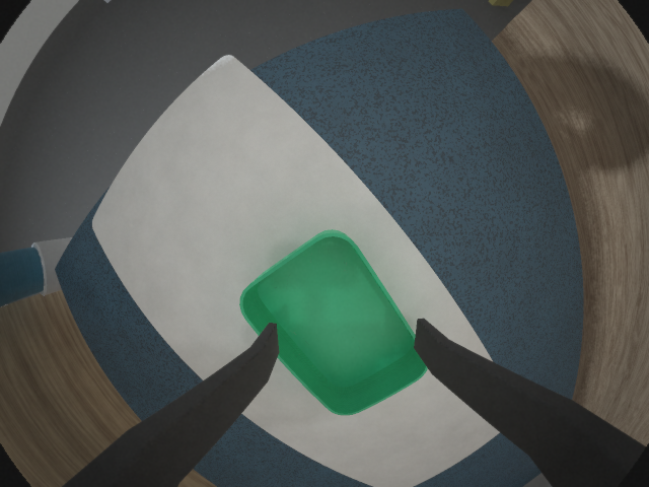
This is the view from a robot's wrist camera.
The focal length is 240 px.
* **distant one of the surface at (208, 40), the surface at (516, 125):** The surface at (208, 40)
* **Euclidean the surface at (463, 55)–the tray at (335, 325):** 30.0 cm
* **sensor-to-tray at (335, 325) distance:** 18.9 cm
